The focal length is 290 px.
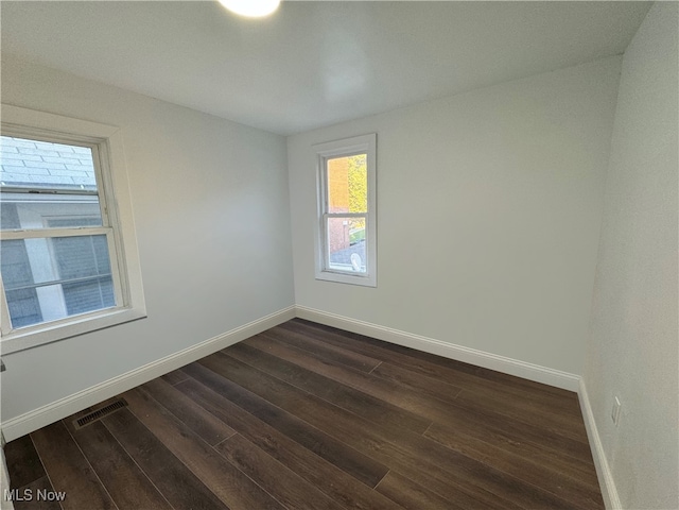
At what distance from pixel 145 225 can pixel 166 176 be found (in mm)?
458

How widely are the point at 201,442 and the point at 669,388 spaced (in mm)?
2297

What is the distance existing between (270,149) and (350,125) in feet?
3.28

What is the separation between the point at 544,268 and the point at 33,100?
146 inches

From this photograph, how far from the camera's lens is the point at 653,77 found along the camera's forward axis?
131cm

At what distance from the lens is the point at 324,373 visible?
2564mm

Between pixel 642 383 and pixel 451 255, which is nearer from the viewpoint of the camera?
pixel 642 383

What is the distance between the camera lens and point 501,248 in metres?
2.35

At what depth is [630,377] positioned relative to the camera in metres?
1.28

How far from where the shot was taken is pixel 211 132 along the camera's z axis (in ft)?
9.05

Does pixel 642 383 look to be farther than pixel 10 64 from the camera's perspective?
No

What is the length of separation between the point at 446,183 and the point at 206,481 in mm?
2692

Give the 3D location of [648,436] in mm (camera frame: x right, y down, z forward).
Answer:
(1161, 679, 1070)

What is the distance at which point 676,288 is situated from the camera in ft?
3.22

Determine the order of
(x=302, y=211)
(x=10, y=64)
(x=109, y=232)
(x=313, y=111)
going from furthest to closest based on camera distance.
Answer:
(x=302, y=211) > (x=313, y=111) > (x=109, y=232) > (x=10, y=64)

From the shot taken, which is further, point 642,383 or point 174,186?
point 174,186

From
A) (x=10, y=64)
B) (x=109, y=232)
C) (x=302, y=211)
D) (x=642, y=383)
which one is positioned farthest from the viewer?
(x=302, y=211)

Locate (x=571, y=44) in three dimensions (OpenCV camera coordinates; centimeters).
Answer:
(135, -123, 166)

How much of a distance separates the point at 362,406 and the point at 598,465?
1.35 metres

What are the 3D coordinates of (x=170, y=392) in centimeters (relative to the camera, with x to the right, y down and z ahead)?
(-138, 112, 232)

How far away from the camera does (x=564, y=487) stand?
1.47m

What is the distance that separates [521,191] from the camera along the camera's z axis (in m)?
2.21

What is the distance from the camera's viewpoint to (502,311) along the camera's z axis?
2.42 meters
